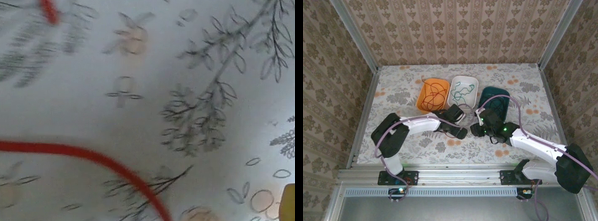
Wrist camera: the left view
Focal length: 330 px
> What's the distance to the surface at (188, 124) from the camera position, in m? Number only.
0.111
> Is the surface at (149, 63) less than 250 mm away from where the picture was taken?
yes
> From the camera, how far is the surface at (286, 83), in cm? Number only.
11.6
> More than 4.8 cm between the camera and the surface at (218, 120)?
yes
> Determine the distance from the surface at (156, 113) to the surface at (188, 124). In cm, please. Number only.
1.2
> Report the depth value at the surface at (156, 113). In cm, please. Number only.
10.9
